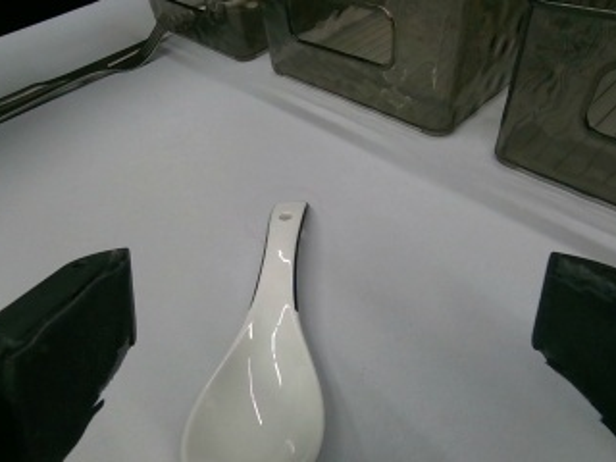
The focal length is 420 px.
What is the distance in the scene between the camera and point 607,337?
7.2 centimetres

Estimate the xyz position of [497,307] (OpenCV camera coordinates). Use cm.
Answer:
(7.1, 2.8, 15.9)

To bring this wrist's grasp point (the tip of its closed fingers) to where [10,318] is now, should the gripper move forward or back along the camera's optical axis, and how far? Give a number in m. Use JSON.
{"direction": "back", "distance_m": 0.052}

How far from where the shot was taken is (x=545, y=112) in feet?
0.60

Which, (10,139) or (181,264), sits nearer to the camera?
(181,264)

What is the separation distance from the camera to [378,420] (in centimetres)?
13.7

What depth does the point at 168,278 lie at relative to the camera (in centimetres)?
19.0

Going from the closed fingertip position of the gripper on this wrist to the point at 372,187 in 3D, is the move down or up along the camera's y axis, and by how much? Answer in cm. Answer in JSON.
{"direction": "up", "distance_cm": 2.8}

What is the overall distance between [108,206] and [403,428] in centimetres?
18.9

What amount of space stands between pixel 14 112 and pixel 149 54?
0.394ft

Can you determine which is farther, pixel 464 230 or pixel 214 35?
pixel 214 35

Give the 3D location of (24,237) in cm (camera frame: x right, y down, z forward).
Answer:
(-15.7, 0.4, 22.3)

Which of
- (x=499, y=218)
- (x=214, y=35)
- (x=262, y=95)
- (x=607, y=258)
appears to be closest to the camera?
(x=607, y=258)

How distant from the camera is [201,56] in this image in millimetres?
349

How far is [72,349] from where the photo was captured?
6.6 centimetres

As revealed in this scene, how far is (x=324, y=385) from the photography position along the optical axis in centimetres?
14.8

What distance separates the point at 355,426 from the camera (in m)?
0.14

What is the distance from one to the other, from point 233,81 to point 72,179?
0.437ft

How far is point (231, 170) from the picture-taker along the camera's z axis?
238mm

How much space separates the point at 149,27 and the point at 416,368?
414 mm

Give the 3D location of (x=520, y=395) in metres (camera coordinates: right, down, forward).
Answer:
(0.068, 0.053, 0.137)

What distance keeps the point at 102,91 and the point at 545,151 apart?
316 mm

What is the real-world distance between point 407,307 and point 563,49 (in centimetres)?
11.6

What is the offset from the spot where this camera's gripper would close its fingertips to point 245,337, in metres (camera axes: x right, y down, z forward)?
(-0.027, 0.032, 0.039)

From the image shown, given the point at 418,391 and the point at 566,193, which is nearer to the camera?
the point at 418,391

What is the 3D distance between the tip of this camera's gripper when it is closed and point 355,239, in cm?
8.0

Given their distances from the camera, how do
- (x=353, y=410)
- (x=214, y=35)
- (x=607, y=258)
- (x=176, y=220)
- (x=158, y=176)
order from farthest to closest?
1. (x=214, y=35)
2. (x=158, y=176)
3. (x=176, y=220)
4. (x=607, y=258)
5. (x=353, y=410)
